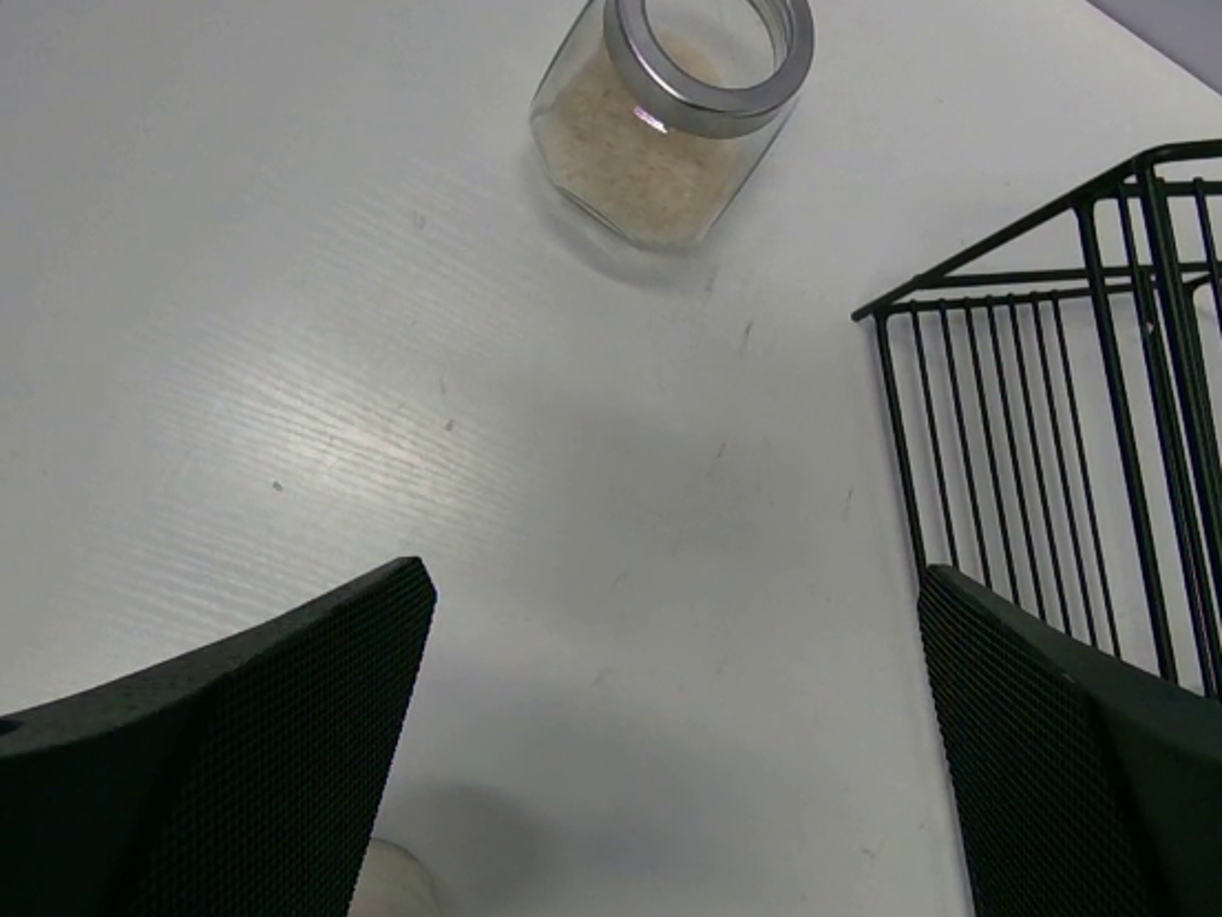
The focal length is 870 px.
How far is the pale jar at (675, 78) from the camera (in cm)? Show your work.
Physical size ≈ 7.4 cm
Edge pixels: (580, 17), (771, 140)
Apparent size = √((771 − 580)² + (140 − 17)²) = 227 px
Distance = focal length × physical size / apparent size = 870 × 7.4 / 227 = 28.4 cm
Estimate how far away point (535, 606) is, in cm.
33.5
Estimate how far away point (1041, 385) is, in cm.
42.4
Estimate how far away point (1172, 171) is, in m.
0.47
